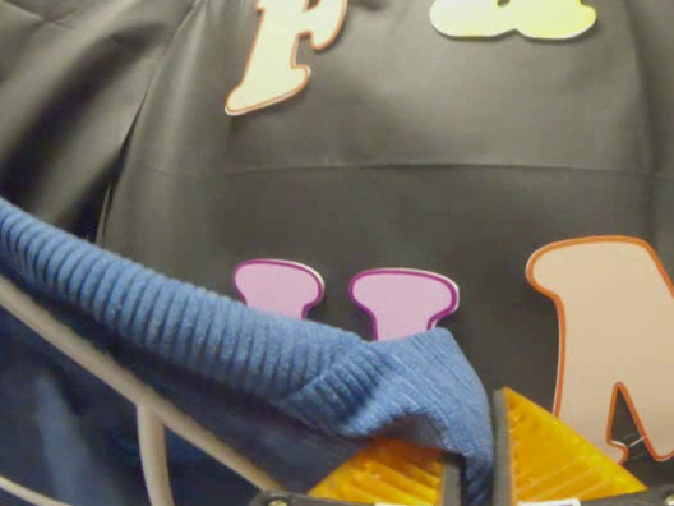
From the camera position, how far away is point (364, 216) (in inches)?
18.10

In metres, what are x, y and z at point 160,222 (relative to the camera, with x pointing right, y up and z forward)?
(-0.297, 0.047, 0.625)

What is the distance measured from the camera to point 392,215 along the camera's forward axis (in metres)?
0.44

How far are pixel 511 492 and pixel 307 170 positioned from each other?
0.48m

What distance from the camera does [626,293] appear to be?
296 mm

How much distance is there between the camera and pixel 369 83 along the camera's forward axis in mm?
507

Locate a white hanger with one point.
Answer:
(38, 326)

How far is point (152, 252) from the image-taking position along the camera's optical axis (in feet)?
2.02

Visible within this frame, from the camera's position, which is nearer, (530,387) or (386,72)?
(530,387)

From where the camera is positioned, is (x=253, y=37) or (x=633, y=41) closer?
(x=633, y=41)

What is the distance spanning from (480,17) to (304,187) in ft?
1.20

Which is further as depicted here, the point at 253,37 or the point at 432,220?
the point at 253,37

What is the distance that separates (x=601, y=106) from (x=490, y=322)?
0.31 meters

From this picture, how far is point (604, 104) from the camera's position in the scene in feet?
1.18

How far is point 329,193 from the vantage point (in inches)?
19.24

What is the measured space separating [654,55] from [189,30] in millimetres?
913

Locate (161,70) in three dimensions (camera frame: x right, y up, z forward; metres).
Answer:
(-0.411, 0.406, 0.735)

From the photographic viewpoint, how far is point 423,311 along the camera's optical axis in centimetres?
39.6
